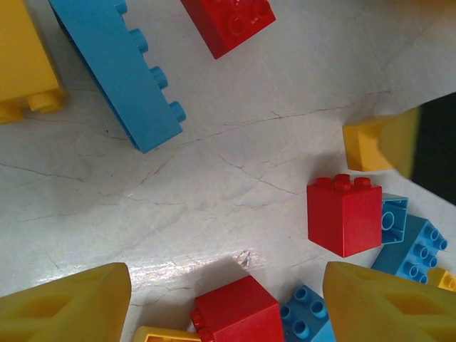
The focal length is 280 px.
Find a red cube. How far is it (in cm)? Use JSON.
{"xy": [344, 208], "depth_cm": 15.7}
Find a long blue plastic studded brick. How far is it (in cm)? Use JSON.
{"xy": [111, 50], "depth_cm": 10.3}
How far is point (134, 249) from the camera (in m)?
0.15
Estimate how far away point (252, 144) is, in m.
0.17
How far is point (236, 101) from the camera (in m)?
0.16
